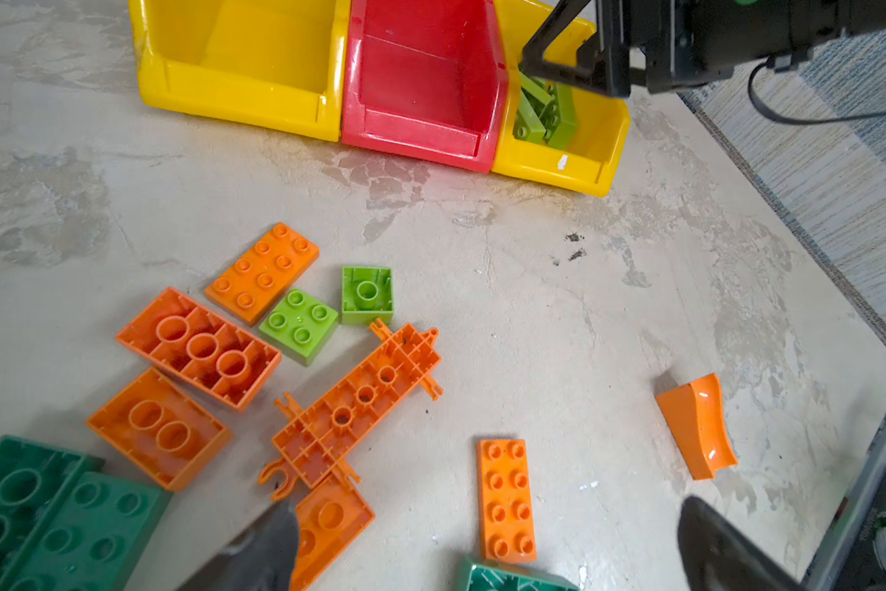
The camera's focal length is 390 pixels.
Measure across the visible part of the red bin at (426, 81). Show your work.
True span ≈ 11.9 cm
Opposite edges: (347, 56), (505, 70)
Span in the image = sqrt((505 - 347)^2 + (70 - 56)^2) = 159 px
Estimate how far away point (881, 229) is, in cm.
50.2
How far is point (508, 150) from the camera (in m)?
0.325
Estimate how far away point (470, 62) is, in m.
0.372
